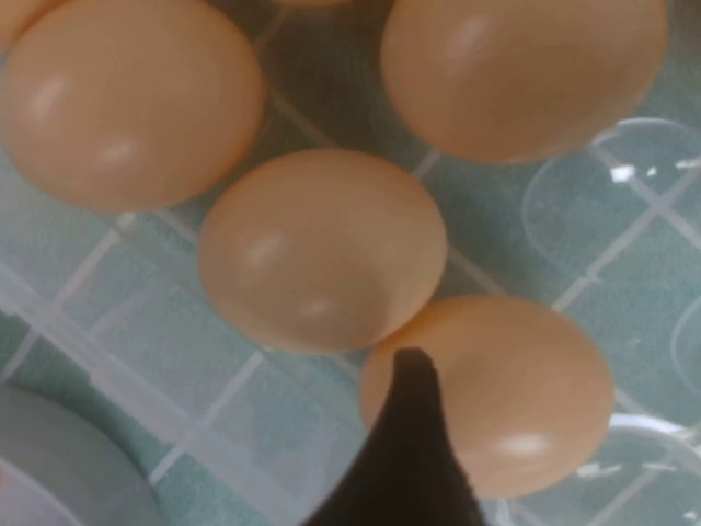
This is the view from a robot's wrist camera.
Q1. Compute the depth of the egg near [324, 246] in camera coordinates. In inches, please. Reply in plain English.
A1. Measured from the camera, the egg near [324, 246] is 4.7 in away.

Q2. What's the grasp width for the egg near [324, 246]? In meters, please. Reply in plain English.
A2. Edge to edge, the egg near [324, 246] spans 0.048 m.

